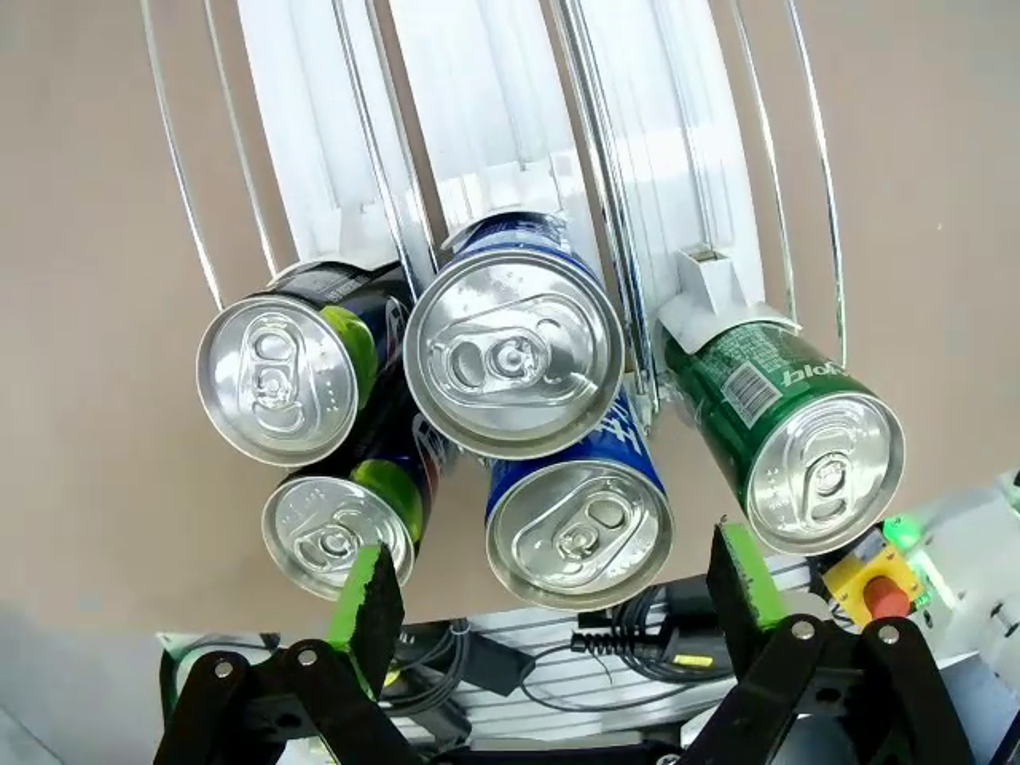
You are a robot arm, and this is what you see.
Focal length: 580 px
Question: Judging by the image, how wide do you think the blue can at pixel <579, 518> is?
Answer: 2.0 in

